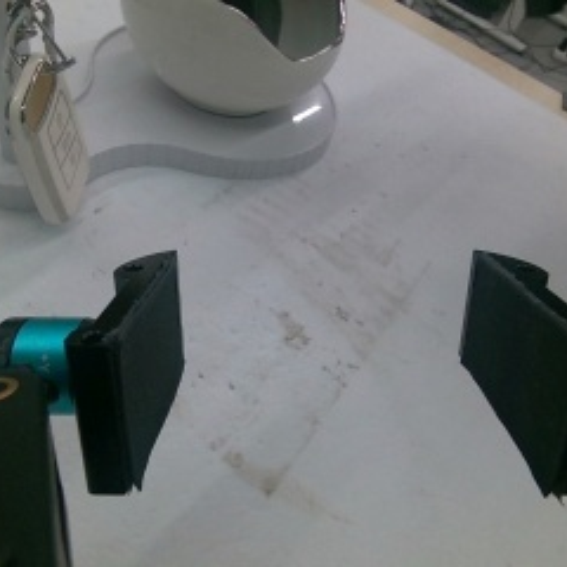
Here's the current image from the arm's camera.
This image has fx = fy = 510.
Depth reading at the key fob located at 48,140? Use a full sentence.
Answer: Along the camera's viewing axis, the key fob located at 48,140 is 22.0cm out.
